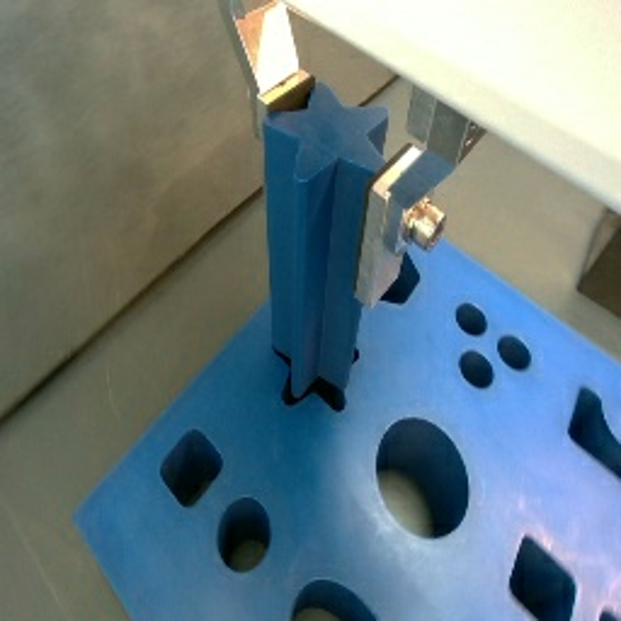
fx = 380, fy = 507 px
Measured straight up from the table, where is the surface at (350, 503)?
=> Approx. 52 mm.
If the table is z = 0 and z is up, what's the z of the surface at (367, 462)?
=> Approx. 51 mm.
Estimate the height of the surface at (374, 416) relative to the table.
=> Approx. 52 mm.
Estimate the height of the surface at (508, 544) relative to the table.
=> Approx. 52 mm.
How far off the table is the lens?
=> Approx. 223 mm.
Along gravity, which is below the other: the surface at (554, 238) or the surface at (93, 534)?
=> The surface at (554, 238).
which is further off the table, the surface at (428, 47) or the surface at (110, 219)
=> The surface at (428, 47).
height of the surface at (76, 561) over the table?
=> Approx. 0 mm.
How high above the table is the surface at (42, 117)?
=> Approx. 88 mm.
